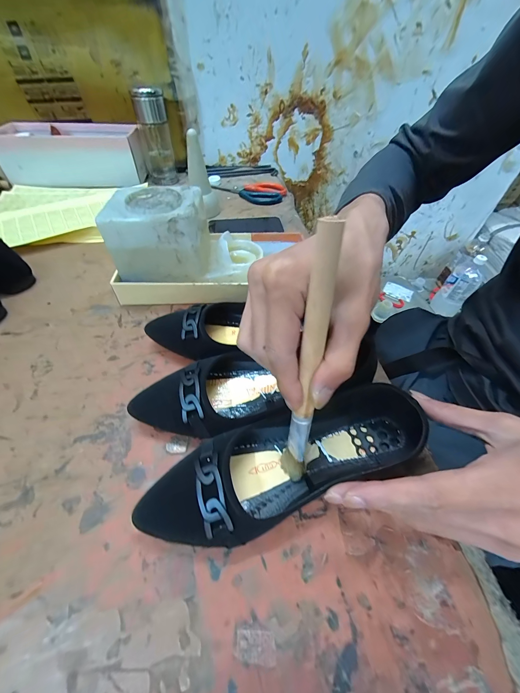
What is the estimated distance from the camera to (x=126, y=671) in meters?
0.164

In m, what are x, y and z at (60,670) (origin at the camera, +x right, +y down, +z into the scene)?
(-0.124, 0.202, 0.164)

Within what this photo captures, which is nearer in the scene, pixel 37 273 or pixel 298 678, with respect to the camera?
pixel 298 678

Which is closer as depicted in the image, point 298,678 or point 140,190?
point 298,678

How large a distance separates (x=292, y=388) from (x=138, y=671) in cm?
20.0

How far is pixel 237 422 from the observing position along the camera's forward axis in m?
0.239

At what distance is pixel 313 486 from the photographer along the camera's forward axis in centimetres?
22.4

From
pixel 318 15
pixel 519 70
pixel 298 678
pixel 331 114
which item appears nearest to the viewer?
pixel 298 678

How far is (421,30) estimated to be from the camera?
58.2 centimetres

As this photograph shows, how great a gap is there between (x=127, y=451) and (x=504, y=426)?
0.995 feet

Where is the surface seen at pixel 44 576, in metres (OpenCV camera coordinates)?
(-0.156, 0.167, 0.190)

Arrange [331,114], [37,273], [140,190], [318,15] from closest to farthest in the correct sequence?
[140,190]
[37,273]
[318,15]
[331,114]

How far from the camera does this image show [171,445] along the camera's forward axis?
25.3 cm

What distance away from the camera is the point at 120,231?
1.010 feet

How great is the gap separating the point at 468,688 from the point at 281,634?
0.378 feet

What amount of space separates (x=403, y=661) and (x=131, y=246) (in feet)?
1.440

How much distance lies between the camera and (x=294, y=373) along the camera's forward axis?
169 millimetres

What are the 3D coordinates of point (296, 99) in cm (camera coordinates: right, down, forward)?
(8.9, -60.6, 64.4)

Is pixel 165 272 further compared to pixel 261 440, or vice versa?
pixel 165 272

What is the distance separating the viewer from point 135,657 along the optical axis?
0.549ft

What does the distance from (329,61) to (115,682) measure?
99.2 centimetres

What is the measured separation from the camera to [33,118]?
604 mm

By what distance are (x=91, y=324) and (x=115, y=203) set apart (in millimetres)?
159
